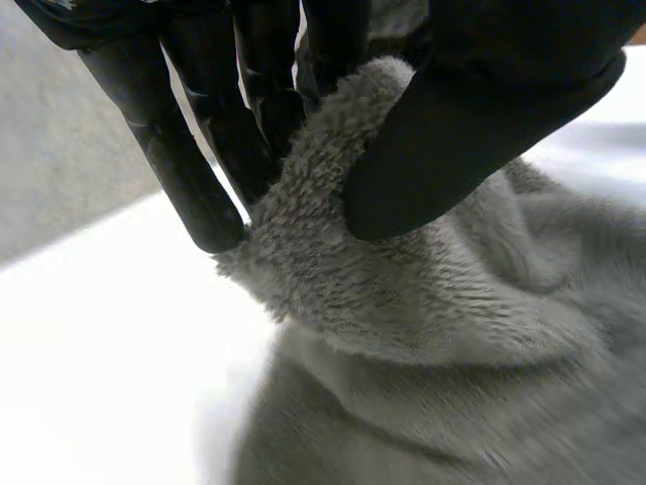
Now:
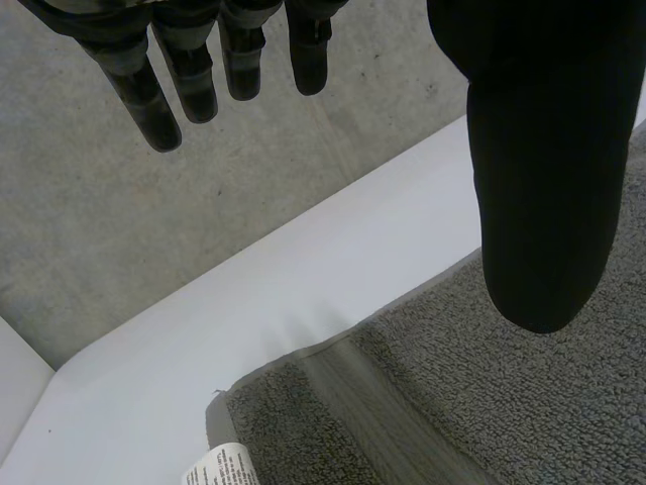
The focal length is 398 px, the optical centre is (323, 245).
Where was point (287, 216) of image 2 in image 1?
[131, 198]
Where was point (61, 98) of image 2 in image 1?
out of view
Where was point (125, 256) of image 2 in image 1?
out of view
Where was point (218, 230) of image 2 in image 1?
[53, 208]
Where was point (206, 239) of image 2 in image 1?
[38, 216]
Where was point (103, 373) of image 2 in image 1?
out of view
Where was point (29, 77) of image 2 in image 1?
out of view
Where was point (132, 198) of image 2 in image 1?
out of view
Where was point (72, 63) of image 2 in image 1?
out of view
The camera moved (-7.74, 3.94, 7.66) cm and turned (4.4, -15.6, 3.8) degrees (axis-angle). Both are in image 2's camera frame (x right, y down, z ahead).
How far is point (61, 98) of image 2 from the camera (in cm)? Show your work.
In image 1: out of view, so can't triangulate
Depth: about 53.7 cm
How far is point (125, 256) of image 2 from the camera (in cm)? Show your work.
In image 1: out of view, so can't triangulate
Depth: about 60.7 cm
